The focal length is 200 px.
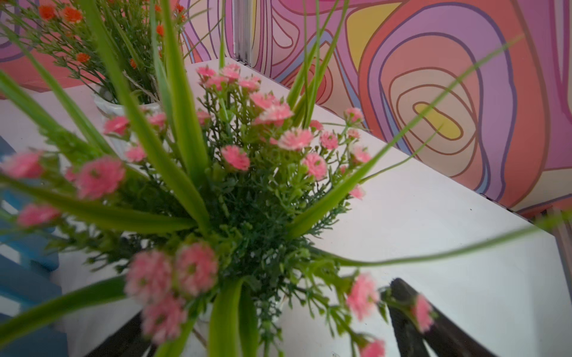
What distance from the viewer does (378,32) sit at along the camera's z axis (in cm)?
37.0

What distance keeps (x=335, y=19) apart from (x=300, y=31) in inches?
3.59

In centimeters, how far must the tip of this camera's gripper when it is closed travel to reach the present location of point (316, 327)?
10.1

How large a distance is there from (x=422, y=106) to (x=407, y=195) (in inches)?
7.46

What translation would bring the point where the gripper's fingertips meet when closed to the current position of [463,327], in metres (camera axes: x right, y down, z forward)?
(0.163, 0.081, 0.089)

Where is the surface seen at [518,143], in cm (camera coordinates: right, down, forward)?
(36.8, -4.7, 31.6)

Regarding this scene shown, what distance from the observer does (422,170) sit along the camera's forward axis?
335 mm

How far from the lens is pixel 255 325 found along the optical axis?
0.075 metres

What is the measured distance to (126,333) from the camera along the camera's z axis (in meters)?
0.063

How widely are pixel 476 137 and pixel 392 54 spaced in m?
0.202

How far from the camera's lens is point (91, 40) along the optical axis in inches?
6.12

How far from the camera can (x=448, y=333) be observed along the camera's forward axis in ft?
0.203

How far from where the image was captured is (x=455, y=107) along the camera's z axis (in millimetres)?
346

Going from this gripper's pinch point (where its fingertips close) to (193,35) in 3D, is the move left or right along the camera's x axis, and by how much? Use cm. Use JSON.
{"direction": "left", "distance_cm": 22.2}

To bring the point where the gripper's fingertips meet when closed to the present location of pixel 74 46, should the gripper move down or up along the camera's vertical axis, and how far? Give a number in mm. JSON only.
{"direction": "up", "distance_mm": 149}

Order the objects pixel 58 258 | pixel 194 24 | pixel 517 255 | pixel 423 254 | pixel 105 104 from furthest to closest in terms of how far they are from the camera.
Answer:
pixel 194 24
pixel 517 255
pixel 423 254
pixel 105 104
pixel 58 258

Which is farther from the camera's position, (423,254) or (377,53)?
(377,53)

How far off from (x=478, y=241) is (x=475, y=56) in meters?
0.256

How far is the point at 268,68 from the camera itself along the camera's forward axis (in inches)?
22.92

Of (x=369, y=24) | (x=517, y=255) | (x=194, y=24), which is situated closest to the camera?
(x=517, y=255)

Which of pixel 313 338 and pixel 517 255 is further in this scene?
pixel 517 255

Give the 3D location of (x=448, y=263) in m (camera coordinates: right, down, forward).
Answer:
(0.183, 0.094, 0.226)

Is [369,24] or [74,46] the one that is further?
[369,24]

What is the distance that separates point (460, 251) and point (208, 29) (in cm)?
63.9

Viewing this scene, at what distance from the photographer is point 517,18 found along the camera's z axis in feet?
0.856

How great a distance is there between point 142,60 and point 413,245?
1.074 feet

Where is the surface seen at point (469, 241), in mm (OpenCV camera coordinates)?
(232, 78, 252)
